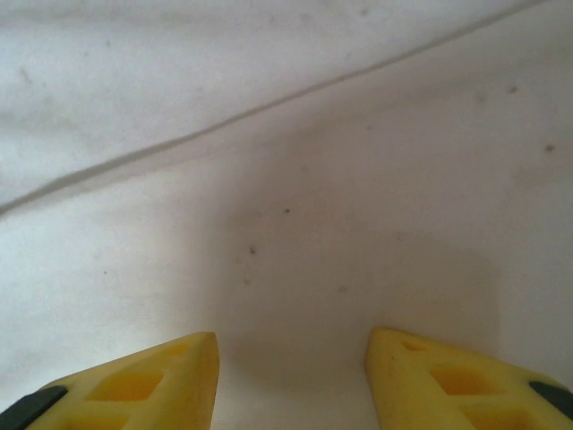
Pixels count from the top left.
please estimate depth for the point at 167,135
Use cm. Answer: ~11.1 cm
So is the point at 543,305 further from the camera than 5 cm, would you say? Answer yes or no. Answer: yes
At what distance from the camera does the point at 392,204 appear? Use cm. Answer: ~9.3 cm
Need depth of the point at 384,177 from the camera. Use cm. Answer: ~9.4 cm
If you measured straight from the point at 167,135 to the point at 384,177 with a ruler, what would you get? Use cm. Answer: ~6.7 cm
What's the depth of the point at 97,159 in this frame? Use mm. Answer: ~118 mm
